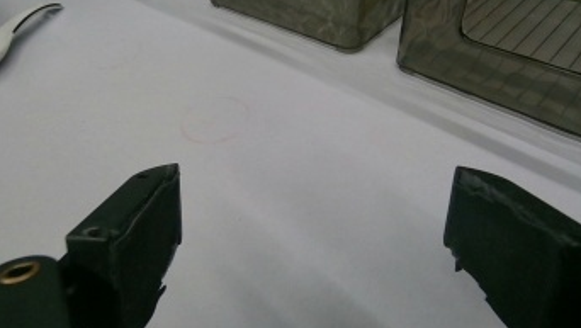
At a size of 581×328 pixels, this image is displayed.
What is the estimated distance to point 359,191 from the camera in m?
0.169

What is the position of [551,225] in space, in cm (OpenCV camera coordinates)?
(4.8, 1.1, 6.9)

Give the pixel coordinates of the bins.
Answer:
[527, 48]

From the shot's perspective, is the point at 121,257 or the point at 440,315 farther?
the point at 440,315

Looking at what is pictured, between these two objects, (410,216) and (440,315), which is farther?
(410,216)

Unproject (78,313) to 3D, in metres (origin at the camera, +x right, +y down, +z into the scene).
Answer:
(-0.038, 0.027, 0.065)

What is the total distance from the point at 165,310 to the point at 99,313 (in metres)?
0.083

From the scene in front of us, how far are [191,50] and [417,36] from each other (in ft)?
0.500

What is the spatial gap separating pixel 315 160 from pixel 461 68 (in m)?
0.094

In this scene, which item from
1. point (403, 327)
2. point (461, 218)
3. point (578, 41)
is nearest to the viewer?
point (461, 218)

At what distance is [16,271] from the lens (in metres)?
0.060

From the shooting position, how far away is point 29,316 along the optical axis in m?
0.050

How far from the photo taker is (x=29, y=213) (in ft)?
0.578

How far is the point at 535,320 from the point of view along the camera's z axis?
71 millimetres

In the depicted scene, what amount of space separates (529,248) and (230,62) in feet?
0.695

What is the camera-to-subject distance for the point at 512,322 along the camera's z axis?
0.253 feet

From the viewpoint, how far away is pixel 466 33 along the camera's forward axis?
18.5cm

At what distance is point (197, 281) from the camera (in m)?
0.147
